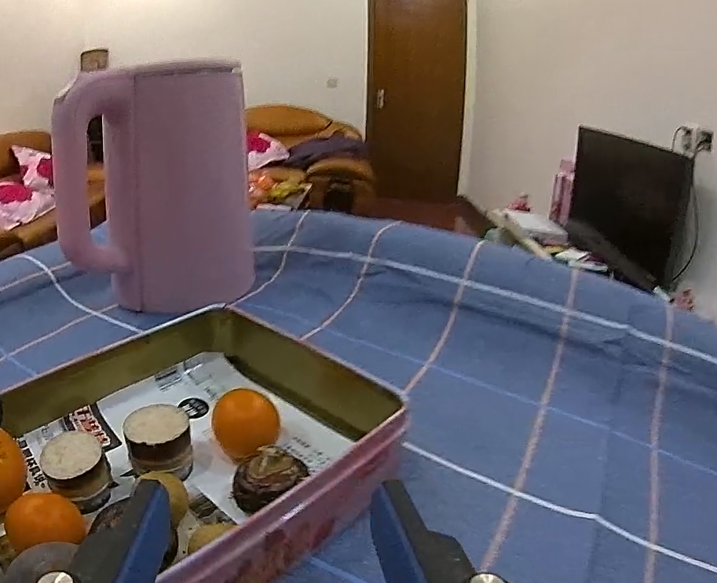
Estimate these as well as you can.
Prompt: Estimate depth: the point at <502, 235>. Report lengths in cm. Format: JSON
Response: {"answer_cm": 237.8}

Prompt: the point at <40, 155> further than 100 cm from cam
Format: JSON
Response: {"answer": true}

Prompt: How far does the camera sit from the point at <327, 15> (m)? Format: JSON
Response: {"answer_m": 3.765}

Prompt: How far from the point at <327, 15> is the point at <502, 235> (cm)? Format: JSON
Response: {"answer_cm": 271.0}

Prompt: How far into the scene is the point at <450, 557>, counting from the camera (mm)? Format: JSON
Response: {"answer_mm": 81}

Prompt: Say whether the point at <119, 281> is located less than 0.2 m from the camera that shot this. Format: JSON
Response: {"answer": false}

